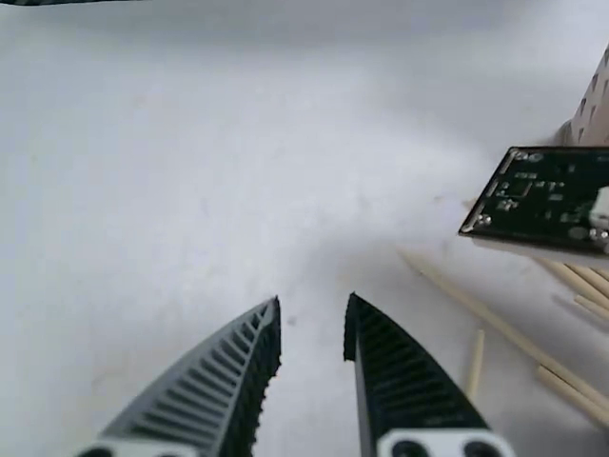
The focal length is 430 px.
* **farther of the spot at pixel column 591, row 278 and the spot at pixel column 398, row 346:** the spot at pixel column 591, row 278
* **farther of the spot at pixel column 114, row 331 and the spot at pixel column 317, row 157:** the spot at pixel column 317, row 157
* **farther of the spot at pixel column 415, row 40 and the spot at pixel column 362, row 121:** the spot at pixel column 415, row 40
